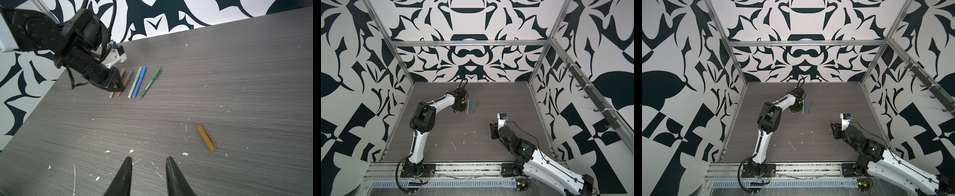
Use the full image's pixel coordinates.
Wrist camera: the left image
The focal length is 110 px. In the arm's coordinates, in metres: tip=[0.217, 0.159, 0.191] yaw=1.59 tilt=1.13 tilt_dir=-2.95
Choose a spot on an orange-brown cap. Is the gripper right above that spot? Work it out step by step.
Orange-brown cap: at (206, 138)
Going straight down, the gripper lands at: (177, 175)
Gap right in the picture ≈ 0.074 m
Gap up in the picture ≈ 0.063 m
Picture right, in the arm's axes = (cos(yaw), sin(yaw)) = (cos(1.59), sin(1.59)) = (-0.019, 1.000)
Picture up, in the arm's axes = (-sin(yaw), cos(yaw)) = (-1.000, -0.019)
Move = gap right * picture right + gap up * picture up = 0.074 * (-0.019, 1.000) + 0.063 * (-1.000, -0.019) = (-0.064, 0.073) m
New position = tip + move = (0.217, 0.159) + (-0.064, 0.073) = (0.153, 0.232) m
Length of the move = sqrt((-0.064)^2 + 0.073^2) = 0.097 m
Lined up (within 0.02 m)? 0.097 >= 0.02, so no
